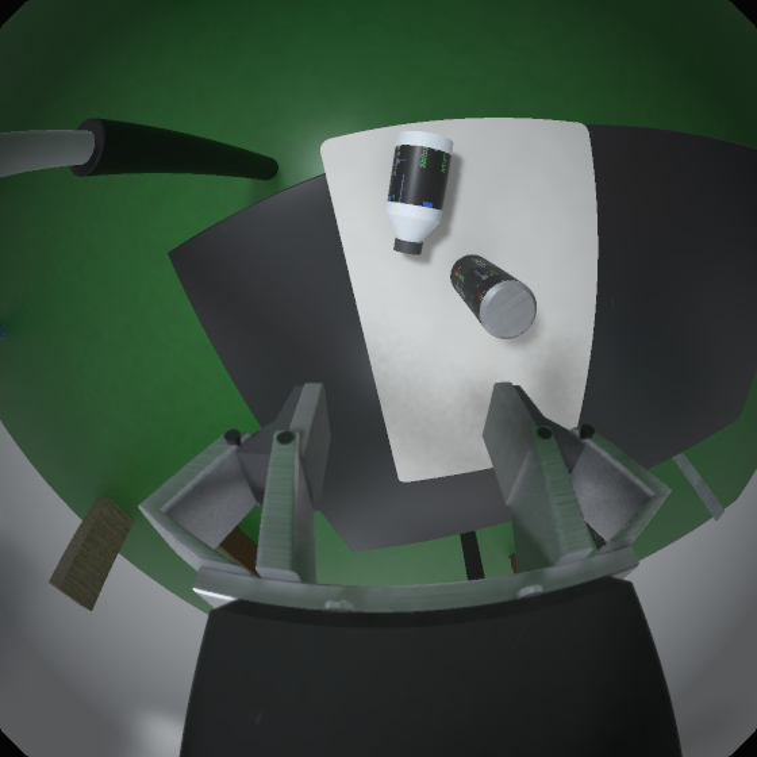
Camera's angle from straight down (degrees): 31
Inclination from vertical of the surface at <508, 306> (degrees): 90
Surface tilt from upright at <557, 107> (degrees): 90
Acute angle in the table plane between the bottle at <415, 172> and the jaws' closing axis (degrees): 82
